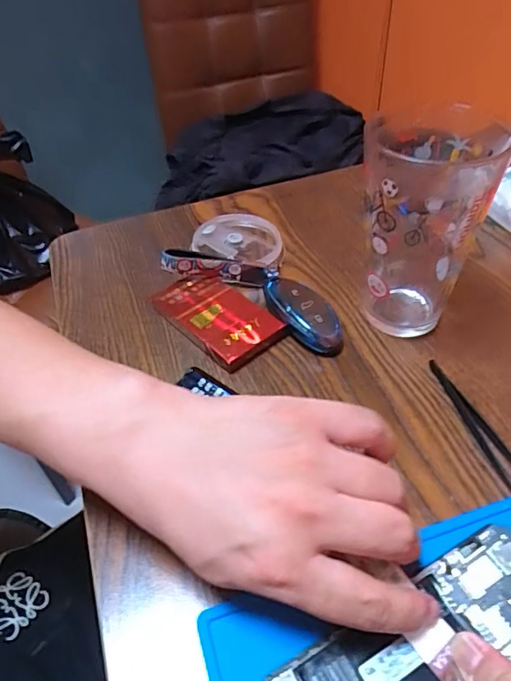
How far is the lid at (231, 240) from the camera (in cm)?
45.7
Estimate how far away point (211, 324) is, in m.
0.384
